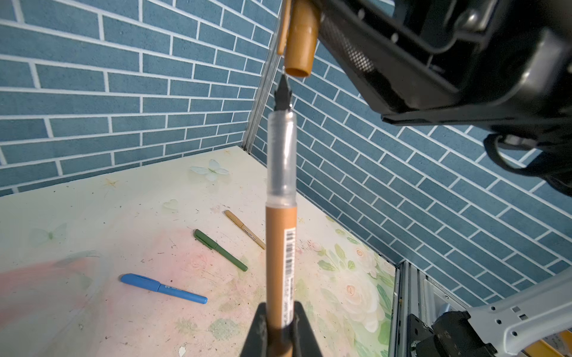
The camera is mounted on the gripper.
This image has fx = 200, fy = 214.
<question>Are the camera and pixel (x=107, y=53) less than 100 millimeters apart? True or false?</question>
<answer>false</answer>
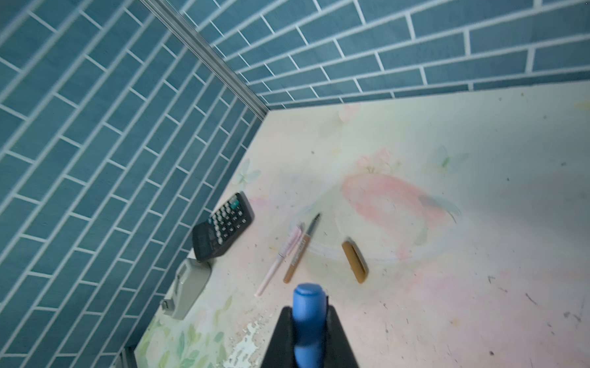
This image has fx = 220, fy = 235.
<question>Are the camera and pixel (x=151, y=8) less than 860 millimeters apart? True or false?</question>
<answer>true</answer>
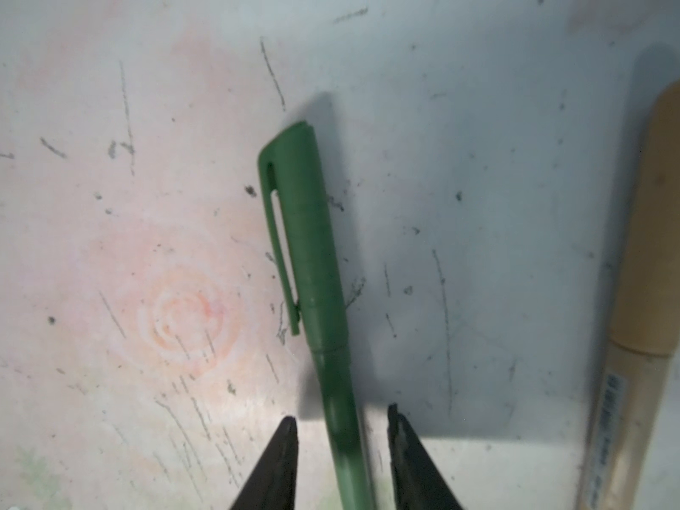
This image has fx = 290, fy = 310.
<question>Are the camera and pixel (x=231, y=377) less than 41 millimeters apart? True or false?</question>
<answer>false</answer>
